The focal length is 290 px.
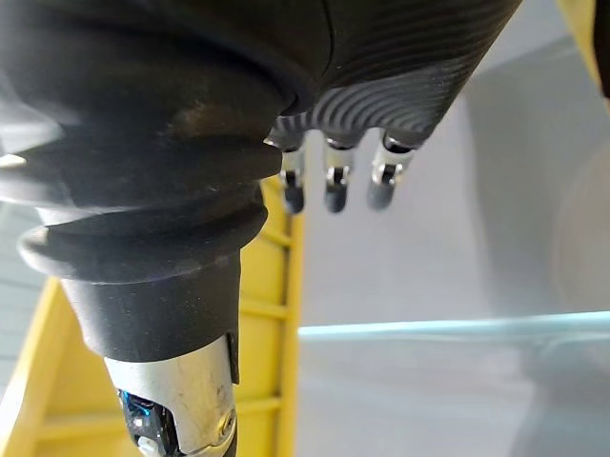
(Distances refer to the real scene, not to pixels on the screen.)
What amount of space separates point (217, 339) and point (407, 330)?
80.8cm

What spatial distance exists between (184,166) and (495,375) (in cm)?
83.9

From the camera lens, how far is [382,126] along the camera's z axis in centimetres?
11.0

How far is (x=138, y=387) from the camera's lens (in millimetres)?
80

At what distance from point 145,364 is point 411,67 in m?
0.107

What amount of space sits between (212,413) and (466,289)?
80.6 cm

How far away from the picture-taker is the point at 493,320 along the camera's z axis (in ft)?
2.278

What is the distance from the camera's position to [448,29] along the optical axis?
67mm

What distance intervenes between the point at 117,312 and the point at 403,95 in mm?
101

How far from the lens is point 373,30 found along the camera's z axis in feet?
0.212

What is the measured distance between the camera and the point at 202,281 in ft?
0.243

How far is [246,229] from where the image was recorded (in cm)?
7.2

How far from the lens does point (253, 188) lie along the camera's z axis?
0.073 m

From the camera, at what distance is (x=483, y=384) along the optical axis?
0.670 meters

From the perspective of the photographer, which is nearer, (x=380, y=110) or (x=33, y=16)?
(x=33, y=16)

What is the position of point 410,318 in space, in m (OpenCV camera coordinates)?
(0.310, 0.216, 0.797)

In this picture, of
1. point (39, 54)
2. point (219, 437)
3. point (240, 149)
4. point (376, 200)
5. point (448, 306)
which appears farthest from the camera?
point (448, 306)

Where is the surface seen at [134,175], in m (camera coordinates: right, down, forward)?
(-0.029, -0.011, 0.051)

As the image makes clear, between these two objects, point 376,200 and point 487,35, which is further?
point 376,200

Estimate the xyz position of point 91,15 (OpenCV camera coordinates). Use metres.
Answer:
(-0.032, -0.035, 0.044)

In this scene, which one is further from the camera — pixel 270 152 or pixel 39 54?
pixel 270 152

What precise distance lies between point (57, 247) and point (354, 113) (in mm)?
90

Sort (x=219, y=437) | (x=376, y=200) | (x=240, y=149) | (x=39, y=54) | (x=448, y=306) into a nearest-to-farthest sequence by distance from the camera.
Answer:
(x=39, y=54), (x=240, y=149), (x=219, y=437), (x=376, y=200), (x=448, y=306)
